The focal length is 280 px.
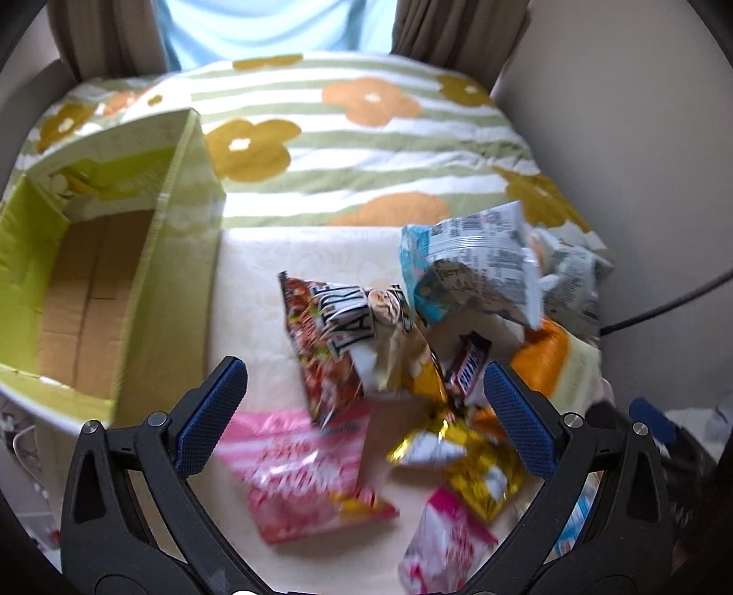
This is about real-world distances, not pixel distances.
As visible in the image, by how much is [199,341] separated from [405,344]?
6.46 inches

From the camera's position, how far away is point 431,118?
2.295 feet

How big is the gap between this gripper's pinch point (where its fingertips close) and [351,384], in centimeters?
3.8

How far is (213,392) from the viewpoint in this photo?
81 mm

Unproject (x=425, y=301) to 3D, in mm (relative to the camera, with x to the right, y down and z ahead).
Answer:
(49, 17, 227)

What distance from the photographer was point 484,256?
0.20 m

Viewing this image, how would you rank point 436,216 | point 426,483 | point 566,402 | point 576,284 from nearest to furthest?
point 566,402 < point 426,483 < point 576,284 < point 436,216

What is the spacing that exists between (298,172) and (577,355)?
56.8 cm

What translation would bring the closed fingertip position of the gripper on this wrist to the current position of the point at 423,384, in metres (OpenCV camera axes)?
(0.041, 0.038, 0.055)

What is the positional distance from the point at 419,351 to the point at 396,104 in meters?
0.77

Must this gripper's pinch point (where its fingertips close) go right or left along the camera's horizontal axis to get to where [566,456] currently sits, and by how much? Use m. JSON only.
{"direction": "right", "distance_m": 0.053}

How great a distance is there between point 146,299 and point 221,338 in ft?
0.35

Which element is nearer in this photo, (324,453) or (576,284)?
(324,453)

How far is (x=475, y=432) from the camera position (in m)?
0.18

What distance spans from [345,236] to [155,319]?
0.20m

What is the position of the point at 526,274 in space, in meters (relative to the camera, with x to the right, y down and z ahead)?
(0.125, -0.005, 0.194)

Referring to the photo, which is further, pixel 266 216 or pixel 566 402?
pixel 266 216

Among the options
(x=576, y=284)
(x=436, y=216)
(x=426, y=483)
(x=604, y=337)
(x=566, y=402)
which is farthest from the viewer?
(x=604, y=337)

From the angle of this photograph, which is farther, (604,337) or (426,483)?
(604,337)

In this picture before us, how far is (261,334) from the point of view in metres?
0.23

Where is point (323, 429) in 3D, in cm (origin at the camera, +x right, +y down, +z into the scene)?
(-2.8, 9.9, 16.8)

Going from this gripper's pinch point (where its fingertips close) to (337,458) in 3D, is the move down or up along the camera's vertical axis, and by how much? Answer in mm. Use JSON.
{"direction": "down", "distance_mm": 76}

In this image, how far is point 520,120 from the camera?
89.0 cm

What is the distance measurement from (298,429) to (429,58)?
54.27 inches

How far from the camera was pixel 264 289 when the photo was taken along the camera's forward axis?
24.4 centimetres

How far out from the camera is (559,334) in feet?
0.56

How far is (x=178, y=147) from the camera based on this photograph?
0.15 m
